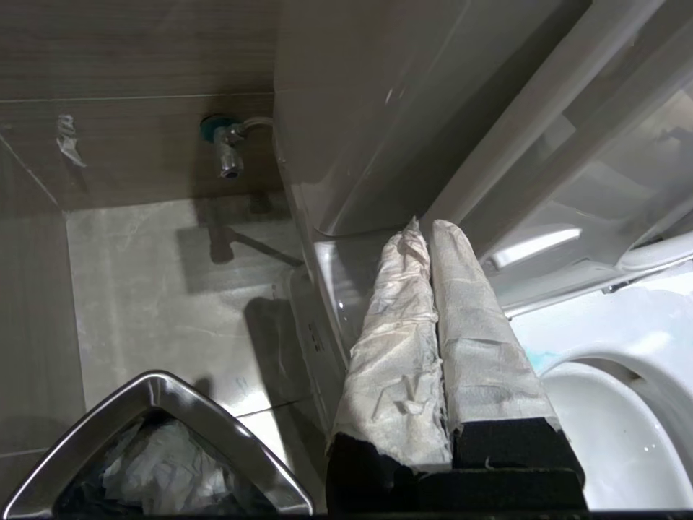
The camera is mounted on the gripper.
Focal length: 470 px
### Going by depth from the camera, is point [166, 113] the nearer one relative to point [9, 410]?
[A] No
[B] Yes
[A] No

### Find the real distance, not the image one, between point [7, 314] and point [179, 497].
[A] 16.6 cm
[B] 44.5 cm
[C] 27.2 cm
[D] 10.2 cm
[C] 27.2 cm

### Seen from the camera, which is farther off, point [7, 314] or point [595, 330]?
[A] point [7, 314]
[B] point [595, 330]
[A] point [7, 314]

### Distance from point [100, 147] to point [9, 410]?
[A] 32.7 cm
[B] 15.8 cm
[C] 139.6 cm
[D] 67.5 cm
[A] 32.7 cm

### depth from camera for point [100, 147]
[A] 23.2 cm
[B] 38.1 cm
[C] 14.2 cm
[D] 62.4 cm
[D] 62.4 cm

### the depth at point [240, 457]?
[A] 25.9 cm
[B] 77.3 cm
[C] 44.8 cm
[C] 44.8 cm

